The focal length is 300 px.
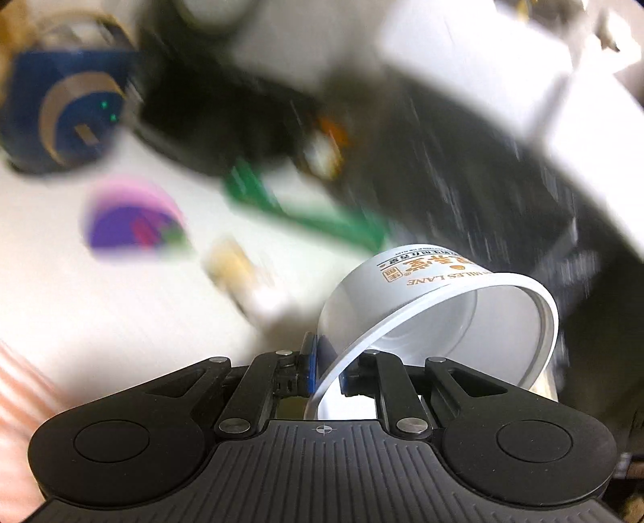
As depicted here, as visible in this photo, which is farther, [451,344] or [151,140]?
[151,140]

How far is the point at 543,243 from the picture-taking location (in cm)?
36.2

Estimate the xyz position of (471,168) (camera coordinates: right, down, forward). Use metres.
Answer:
(0.215, -0.143, 0.384)

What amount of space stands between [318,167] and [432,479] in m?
0.560

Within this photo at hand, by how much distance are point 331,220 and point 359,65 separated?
40.1cm

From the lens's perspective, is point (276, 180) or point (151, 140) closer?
point (151, 140)

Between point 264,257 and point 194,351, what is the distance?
15.3cm

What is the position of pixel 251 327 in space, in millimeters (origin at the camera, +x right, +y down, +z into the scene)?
(-63, 53, 256)

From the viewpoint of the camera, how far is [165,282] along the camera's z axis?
24.9 cm

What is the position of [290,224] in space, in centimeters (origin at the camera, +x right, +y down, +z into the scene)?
(-4.4, -5.7, 40.2)

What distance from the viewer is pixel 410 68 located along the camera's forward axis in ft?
1.134

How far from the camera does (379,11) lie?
47.6 centimetres

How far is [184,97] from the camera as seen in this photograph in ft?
1.122

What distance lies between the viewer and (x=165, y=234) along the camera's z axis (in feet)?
0.837

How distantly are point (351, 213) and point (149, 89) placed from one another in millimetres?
418

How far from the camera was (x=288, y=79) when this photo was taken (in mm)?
578

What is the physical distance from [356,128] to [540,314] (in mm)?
567

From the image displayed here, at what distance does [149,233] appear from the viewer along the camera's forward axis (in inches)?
9.68

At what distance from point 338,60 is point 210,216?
1.467 feet

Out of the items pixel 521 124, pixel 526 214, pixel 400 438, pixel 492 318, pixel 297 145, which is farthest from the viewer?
pixel 297 145

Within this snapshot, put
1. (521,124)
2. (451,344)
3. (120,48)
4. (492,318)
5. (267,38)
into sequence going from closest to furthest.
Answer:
1. (492,318)
2. (451,344)
3. (120,48)
4. (521,124)
5. (267,38)

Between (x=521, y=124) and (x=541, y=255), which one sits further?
(x=541, y=255)

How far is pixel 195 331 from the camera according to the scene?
22.6cm
